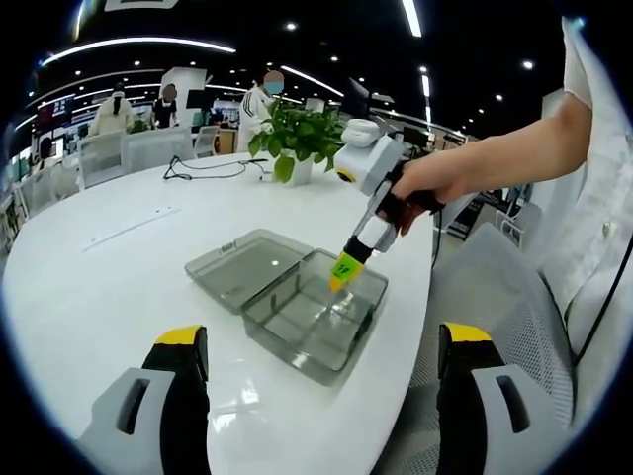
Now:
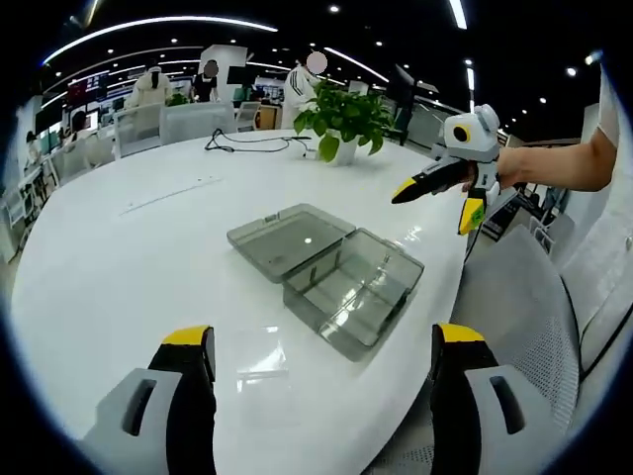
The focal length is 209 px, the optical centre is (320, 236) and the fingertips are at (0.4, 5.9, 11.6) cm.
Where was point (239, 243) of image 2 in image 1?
[198, 276]
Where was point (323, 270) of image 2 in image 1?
[284, 296]
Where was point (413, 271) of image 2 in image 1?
[377, 286]
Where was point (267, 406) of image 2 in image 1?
[245, 438]
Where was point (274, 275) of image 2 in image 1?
[233, 307]
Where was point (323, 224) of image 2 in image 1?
[281, 248]
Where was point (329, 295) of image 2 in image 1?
[293, 321]
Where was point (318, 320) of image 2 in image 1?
[283, 349]
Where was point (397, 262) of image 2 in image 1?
[359, 279]
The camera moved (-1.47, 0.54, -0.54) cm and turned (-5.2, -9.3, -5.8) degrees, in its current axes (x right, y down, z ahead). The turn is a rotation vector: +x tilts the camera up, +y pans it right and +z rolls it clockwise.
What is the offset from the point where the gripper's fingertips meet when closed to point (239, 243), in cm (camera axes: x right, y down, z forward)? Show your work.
In image 1: (198, 276)
Lens distortion: too large to triangulate
Depth ≈ 26.2 cm
Right of the camera ≈ -10.7 cm
Down from the camera ≈ 1.0 cm
Offset = (right, down, depth) - fingertips = (-10.7, 1.0, 26.2) - (0.4, 5.9, 11.6) = (-11.1, -4.9, 14.6) cm
Would the fingertips close on that exact spot? no
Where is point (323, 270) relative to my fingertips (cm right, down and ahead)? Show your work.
In image 1: (284, 296)
Lens distortion: small
Corrected for the turn = (284, 296) rotated by (5.2, 9.3, 5.8) degrees = (314, 273)
Shift in x = 314 - 323 = -9 px, too small to triangulate
Depth ≈ 27.5 cm
Right of the camera = (x - centre x) × depth / focal length = (323 - 320) × 27.5 / 209 = 0.4 cm
Down from the camera = (y - centre y) × depth / focal length = (270 - 236) × 27.5 / 209 = 4.5 cm
Offset = (right, down, depth) - fingertips = (0.4, 4.5, 27.5) - (0.4, 5.9, 11.6) = (0.0, -1.4, 15.9) cm
Would the fingertips close on that exact spot? no
